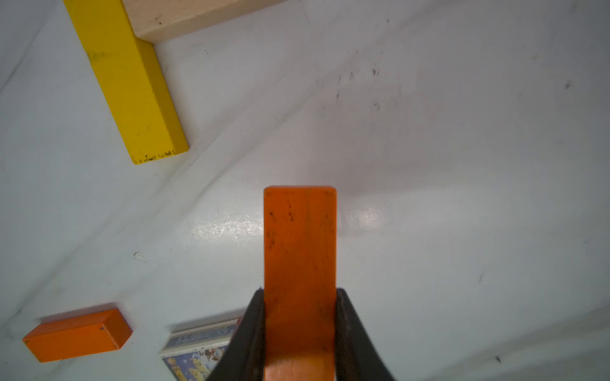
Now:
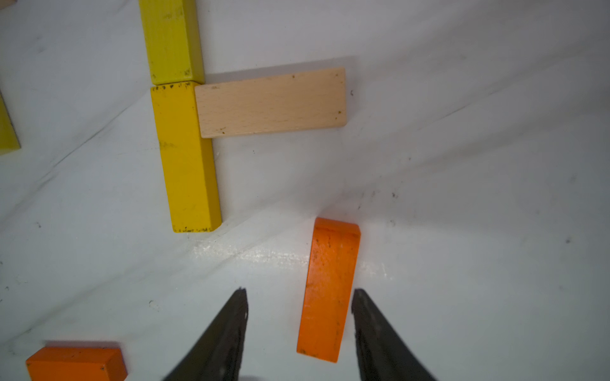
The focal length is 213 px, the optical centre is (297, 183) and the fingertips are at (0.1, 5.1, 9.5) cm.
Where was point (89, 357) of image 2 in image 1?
[86, 322]
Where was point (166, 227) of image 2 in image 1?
[125, 161]
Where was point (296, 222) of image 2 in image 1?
[270, 130]
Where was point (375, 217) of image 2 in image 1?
[356, 104]
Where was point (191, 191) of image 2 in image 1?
[141, 109]
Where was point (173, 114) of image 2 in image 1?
[94, 11]
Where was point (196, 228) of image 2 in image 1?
[158, 154]
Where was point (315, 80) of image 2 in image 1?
out of view
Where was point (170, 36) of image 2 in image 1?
out of view
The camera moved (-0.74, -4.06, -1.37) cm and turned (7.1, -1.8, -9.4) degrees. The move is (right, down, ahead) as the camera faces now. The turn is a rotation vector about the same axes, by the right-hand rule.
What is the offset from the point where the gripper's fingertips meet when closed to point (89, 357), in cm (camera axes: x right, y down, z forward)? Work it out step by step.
Same point in image 1: (86, 322)
Lens distortion: small
With the camera's turn undone = (86, 322) rotated by (-7.1, 1.8, 9.4) degrees = (60, 318)
Parallax in y = 318 − 357 = -39 px
Pixels from centre = 318 − 183 = 135 px
Depth = (focal length × move down − pixels from centre × move ahead) ÷ parallax = (213 × (-4.06) − 135 × (-1.37)) ÷ (-39) = (-864.78 − (-184.95)) ÷ (-39) = -679.83 ÷ (-39) = 17.4 cm
Right of the camera ≈ -17.1 cm
Down from the camera ≈ 13.4 cm
From the fingertips = (right, down, depth) − fingertips = (-17.1, 13.4, 17.4) − (0.1, 5.1, 9.5) = (-17.2, 8.3, 7.9) cm
Between the fingers? no
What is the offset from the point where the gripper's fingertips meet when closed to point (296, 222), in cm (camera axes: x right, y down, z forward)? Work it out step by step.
Same point in image 1: (270, 130)
Lens distortion: small, but non-square pixels can throw off triangulation
Estimated depth ≈ 14.5 cm
Right of the camera ≈ -0.1 cm
Down from the camera ≈ 2.5 cm
From the fingertips = (right, down, depth) − fingertips = (-0.1, 2.5, 14.5) − (0.1, 5.1, 9.5) = (-0.2, -2.6, 5.0) cm
Between the fingers? no
